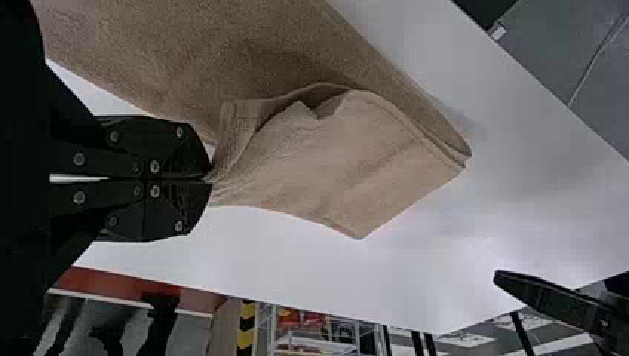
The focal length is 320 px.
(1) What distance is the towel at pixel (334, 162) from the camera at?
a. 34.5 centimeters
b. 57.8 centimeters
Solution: a
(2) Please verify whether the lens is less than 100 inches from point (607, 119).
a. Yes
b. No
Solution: a
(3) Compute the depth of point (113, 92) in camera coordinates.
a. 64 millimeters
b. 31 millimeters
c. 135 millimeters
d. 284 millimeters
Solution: d
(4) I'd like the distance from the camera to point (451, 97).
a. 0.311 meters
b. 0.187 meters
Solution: a
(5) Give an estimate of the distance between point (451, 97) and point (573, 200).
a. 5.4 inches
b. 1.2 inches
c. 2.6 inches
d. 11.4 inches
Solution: d
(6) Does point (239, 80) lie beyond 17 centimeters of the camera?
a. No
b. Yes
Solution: b
